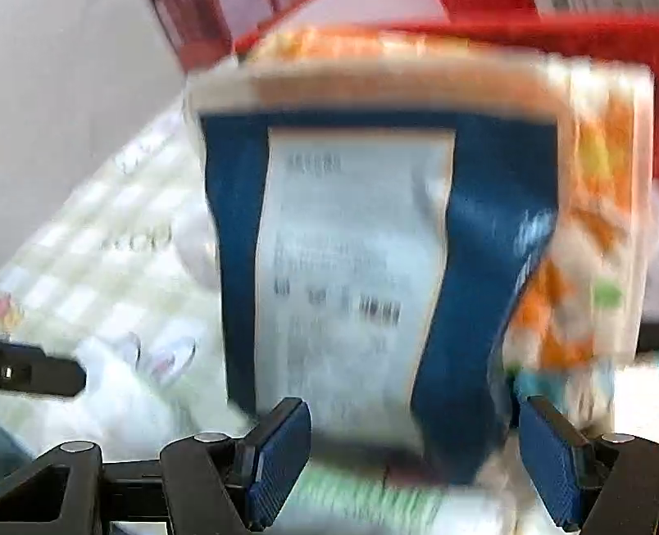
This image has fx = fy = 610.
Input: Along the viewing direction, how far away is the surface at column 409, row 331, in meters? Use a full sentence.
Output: The distance from the camera to the surface at column 409, row 331 is 0.222 meters.
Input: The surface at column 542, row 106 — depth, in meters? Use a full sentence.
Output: In this image, the depth of the surface at column 542, row 106 is roughly 0.187 meters.
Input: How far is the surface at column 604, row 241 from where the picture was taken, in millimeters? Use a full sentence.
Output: Seen from the camera, the surface at column 604, row 241 lies at a depth of 196 millimeters.
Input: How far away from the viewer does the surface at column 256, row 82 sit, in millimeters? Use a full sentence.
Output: The range from the camera to the surface at column 256, row 82 is 243 millimeters.
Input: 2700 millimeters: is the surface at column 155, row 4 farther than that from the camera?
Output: no
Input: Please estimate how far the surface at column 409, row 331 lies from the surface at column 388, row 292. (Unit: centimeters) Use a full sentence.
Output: distance from the surface at column 409, row 331 to the surface at column 388, row 292 is roughly 1.7 centimeters
